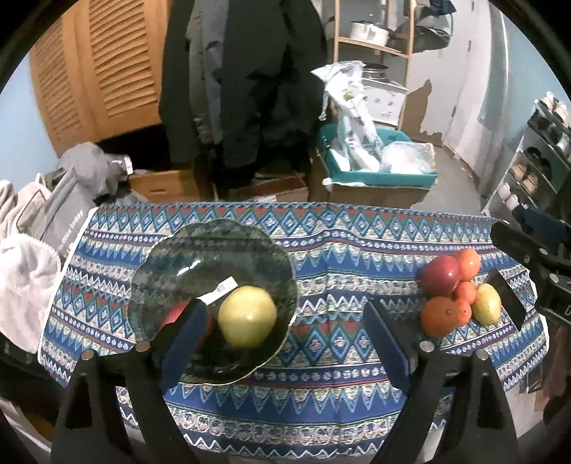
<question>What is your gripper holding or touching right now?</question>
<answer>My gripper doesn't appear to be holding anything.</answer>
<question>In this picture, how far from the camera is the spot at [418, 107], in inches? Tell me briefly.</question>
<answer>49.6 inches from the camera.</answer>
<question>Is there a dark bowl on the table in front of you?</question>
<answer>Yes, a dark round bowl is sitting on the patterned tablecloth.</answer>
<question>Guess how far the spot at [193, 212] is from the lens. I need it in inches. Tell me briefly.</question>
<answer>15.3 inches, roughly.</answer>
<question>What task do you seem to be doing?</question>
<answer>I seem to be moving fruit between the tabletop and the dark bowl, though the direction isn't clear from this one photo.</answer>
